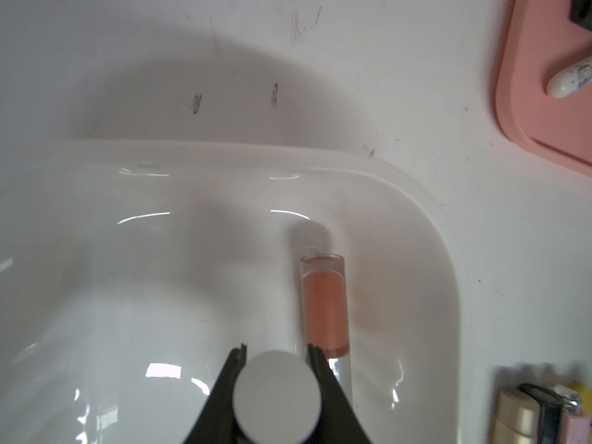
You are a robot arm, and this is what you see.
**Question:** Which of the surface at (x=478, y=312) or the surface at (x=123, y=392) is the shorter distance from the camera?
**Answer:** The surface at (x=123, y=392).

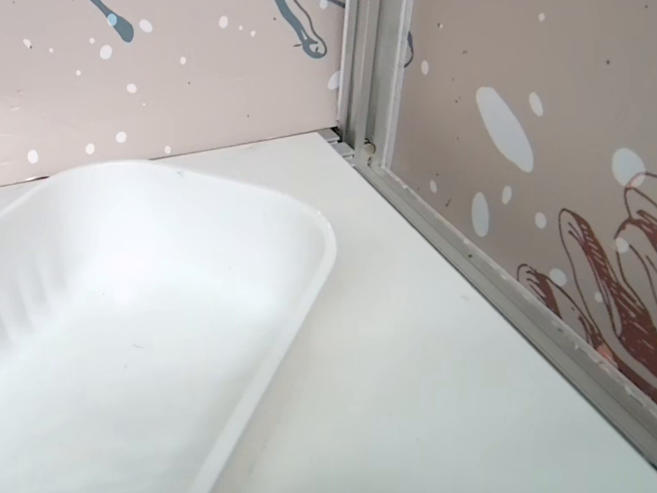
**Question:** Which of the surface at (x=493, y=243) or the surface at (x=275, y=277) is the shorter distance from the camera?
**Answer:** The surface at (x=275, y=277).

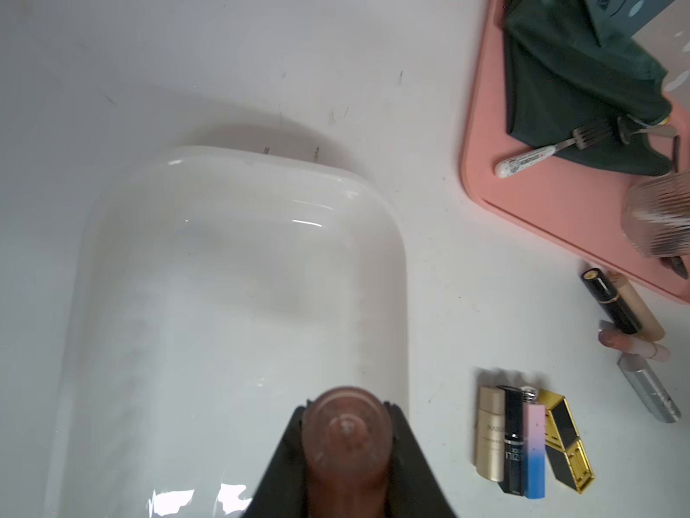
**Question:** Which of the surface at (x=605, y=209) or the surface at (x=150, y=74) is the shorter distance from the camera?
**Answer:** The surface at (x=150, y=74).

